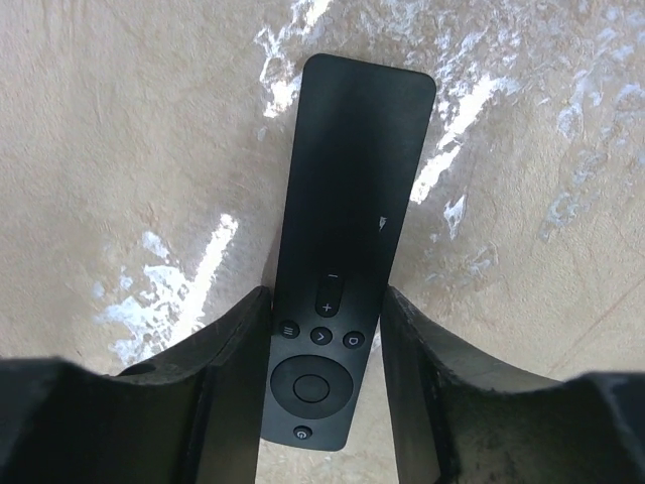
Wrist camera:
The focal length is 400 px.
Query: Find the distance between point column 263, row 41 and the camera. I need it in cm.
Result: 11.8 cm
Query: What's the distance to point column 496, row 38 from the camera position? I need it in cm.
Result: 11.7 cm
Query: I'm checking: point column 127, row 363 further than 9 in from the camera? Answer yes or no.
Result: no
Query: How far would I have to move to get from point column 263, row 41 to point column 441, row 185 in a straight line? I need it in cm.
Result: 7.2 cm
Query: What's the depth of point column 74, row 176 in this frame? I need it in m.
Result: 0.134 m
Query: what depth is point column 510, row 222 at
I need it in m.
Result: 0.140 m
